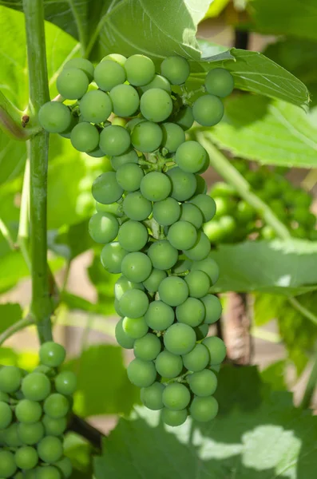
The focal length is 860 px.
Can you measure the large green leaf near (252, 73) to the single grape berry near (54, 117)? (in mm) 84 mm
Range to the large green leaf near (252, 73)? (in mm) 351 mm
Give the 3D distance separating the unripe green grape near (156, 104) and the green grape cluster near (151, 217). (in mm) 50 mm
please estimate depth for the green grape cluster near (151, 217)
(in mm) 349 mm
